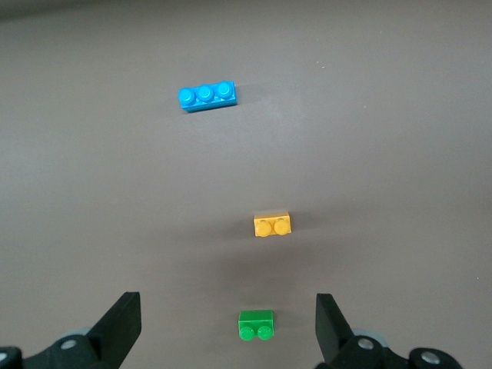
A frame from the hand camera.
3D dist the green brick at pixel (256,324) to the blue brick at pixel (207,95) - 0.410 m.
the blue brick at pixel (207,95) distance from lens - 0.491 m.
the yellow block at pixel (272,224) actual length - 0.063 m.
the green brick at pixel (256,324) observed depth - 0.535 m.
the green brick at pixel (256,324)_width - 0.064 m.
